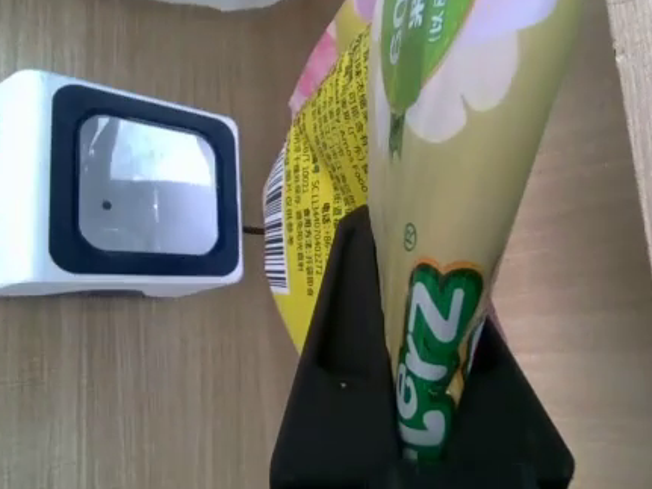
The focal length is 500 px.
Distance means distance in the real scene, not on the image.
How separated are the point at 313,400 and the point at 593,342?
0.381m

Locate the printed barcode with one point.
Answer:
[277, 224]

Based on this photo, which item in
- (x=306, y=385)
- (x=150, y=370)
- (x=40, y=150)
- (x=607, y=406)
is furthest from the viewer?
(x=607, y=406)

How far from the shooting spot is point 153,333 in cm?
27.5

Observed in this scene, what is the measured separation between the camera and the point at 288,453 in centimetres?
6.8

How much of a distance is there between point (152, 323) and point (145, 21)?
0.179 m

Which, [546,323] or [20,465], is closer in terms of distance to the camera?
[20,465]

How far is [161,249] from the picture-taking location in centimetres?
21.2

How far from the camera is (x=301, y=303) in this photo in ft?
0.432

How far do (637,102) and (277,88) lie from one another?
0.238 m

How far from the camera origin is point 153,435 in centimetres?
26.6

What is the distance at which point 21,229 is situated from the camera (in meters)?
0.182

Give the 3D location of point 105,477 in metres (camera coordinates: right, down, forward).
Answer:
(-0.111, 0.117, 0.245)

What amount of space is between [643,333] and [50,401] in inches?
15.06

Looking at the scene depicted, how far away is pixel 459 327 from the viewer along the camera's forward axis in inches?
2.47

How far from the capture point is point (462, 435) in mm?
71

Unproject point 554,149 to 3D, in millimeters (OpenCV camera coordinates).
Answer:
(194, -82, 415)

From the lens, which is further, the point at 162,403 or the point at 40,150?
the point at 162,403
